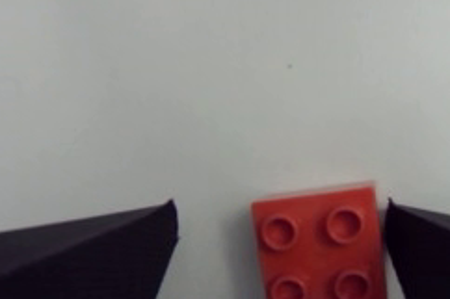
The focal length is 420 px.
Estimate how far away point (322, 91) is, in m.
0.12
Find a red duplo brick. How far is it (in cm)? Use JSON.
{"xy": [320, 249], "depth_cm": 10.0}
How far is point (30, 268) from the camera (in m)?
0.05
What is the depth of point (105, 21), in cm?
14.3
